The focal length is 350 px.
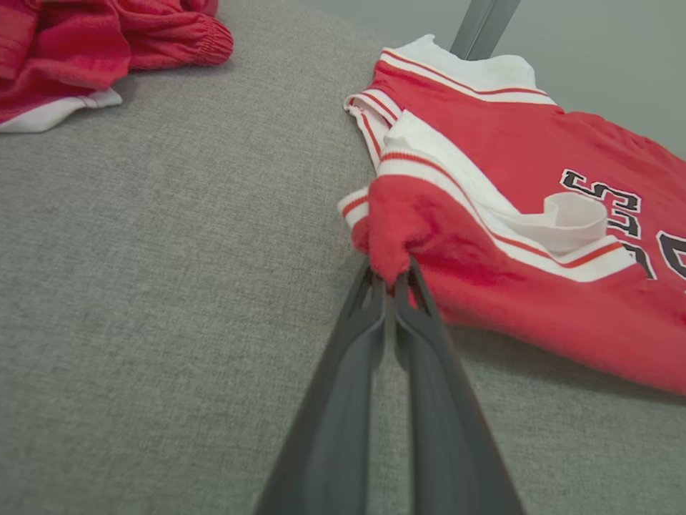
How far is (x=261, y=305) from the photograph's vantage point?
14.0 centimetres

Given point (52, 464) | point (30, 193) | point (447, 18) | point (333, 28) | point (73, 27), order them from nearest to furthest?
point (52, 464)
point (30, 193)
point (73, 27)
point (333, 28)
point (447, 18)

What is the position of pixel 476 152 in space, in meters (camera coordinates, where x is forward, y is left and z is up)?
(0.213, -0.085, 0.067)

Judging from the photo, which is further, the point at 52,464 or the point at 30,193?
the point at 30,193

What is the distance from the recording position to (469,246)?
11.5 cm

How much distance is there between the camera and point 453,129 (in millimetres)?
220

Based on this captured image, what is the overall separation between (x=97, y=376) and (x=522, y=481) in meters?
0.154

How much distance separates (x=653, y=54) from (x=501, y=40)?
264 mm

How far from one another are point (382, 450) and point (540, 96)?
286 mm

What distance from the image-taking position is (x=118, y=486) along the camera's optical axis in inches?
4.21

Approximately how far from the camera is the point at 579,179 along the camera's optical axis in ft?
0.741

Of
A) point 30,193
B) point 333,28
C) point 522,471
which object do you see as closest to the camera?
point 522,471

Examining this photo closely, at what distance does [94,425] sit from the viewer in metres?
0.113

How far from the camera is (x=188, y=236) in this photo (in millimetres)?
149

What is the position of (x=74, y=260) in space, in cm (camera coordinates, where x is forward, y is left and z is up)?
(13.6, 9.9, -0.1)

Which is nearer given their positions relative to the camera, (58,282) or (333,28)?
(58,282)

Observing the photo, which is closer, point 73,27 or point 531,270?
point 531,270

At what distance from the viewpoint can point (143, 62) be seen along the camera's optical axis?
193 mm

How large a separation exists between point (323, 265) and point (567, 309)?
10.5 centimetres

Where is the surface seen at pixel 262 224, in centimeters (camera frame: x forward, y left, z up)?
(15.9, 3.5, 1.5)

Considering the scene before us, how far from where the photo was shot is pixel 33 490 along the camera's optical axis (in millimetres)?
103

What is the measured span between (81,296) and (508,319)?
15.4cm

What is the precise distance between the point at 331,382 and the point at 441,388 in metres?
0.020
